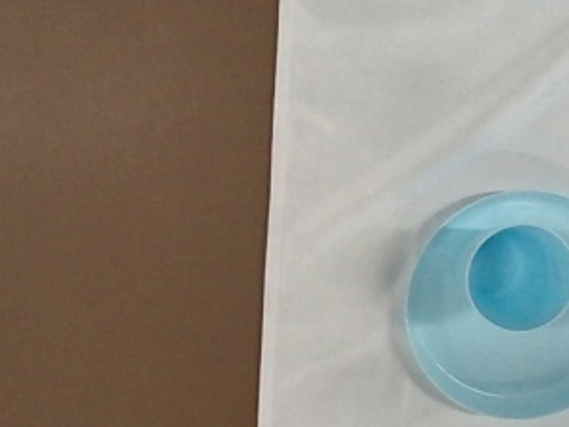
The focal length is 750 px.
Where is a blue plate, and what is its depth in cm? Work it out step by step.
Position in the image: (525, 302)
Edge pixels: (523, 193), (523, 416)
Size in pixels = 416 - 193 = 223 px
Physical size: about 18.3 cm
Distance = focal length * physical size / size in pixels = 750 * 18.3 / 223 = 61.5 cm
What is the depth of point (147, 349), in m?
0.62
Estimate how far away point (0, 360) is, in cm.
62.8
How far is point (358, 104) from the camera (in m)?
0.59
